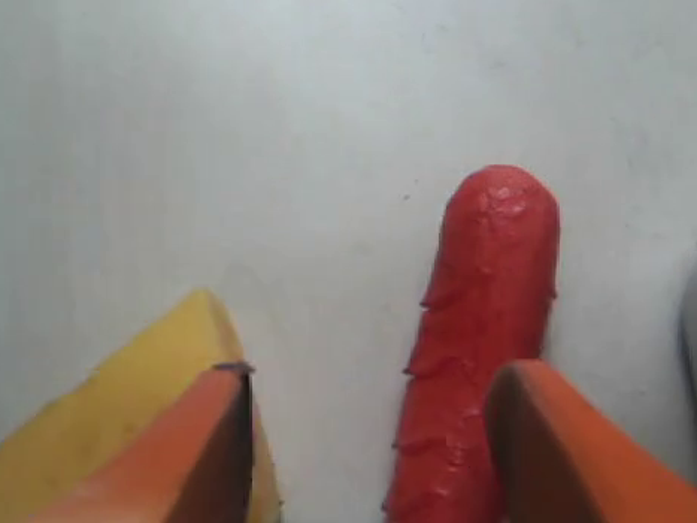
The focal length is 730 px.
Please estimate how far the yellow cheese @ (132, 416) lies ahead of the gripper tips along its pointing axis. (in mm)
22
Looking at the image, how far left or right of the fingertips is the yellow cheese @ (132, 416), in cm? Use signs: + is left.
+4.9
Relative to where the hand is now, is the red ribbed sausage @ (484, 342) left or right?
right
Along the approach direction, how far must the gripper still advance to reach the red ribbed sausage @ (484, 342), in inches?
1.4
